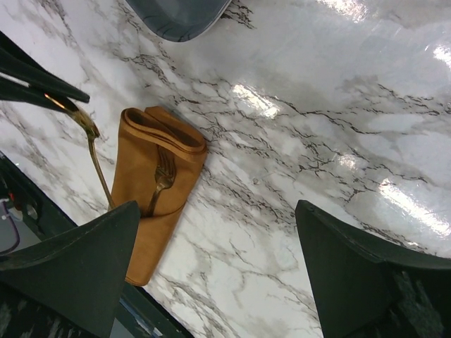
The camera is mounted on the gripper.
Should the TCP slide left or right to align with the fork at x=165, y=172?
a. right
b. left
b
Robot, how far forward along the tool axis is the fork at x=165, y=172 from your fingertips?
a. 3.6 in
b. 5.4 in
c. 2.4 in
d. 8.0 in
a
